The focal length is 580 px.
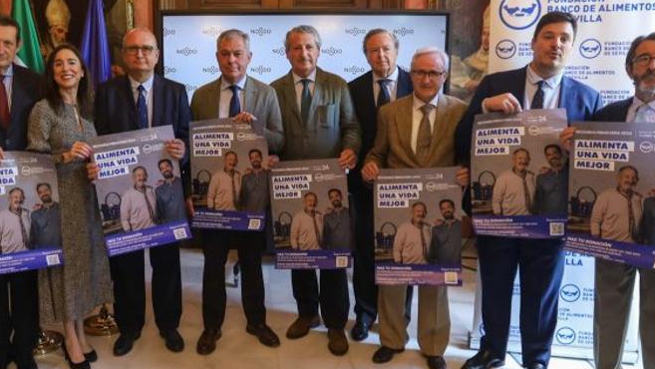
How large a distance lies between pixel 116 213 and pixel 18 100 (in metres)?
0.76

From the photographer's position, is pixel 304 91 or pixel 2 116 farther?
pixel 304 91

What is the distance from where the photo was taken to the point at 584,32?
373 cm

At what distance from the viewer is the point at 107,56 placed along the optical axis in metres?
4.33

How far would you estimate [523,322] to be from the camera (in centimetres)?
323

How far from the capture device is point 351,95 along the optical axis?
3.65 m

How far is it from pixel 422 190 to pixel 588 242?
75 cm

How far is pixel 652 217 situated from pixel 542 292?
69 cm

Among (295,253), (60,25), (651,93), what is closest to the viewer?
(651,93)

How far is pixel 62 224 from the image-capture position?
2.85 metres

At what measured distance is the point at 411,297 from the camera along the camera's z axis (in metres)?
3.97

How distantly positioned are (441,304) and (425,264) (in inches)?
14.0

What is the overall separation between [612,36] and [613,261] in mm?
1556

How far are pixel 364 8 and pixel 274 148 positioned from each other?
2.47 meters

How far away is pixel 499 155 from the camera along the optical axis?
9.51ft

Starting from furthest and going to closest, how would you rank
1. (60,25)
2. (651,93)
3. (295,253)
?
(60,25)
(295,253)
(651,93)

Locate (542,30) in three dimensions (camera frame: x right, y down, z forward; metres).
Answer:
(0.99, -0.73, 2.90)

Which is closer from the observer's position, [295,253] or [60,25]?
[295,253]

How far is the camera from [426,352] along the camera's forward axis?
3364 millimetres

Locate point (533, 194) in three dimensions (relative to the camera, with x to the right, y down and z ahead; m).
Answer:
(0.94, 0.05, 2.88)

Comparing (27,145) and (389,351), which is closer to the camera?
(27,145)

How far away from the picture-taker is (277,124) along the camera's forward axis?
10.7 ft

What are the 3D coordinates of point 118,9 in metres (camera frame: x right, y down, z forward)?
(-1.89, -1.58, 5.01)
